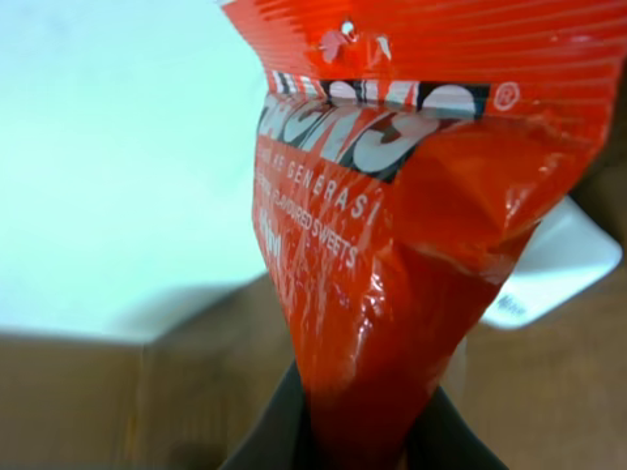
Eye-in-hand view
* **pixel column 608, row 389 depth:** 0.233 metres
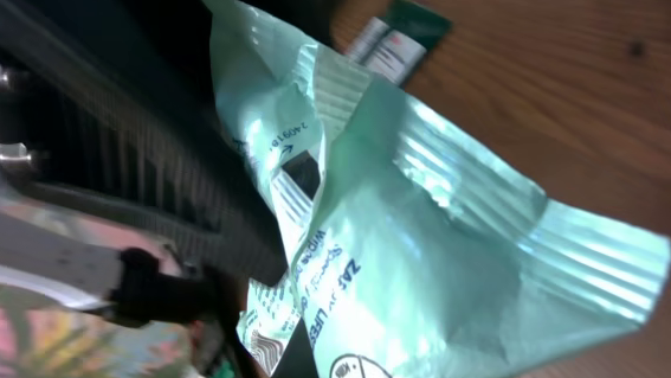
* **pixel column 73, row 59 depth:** 0.055 metres
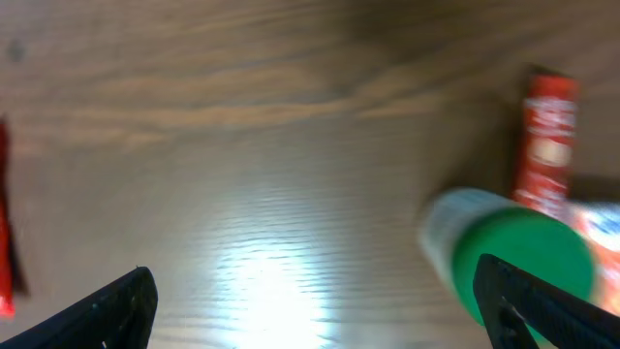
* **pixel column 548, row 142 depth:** 0.208 metres
